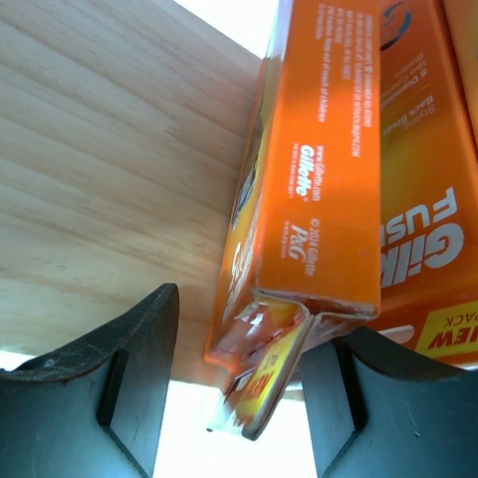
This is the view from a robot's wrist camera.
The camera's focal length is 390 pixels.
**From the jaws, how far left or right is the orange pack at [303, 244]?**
right: 1.6 cm

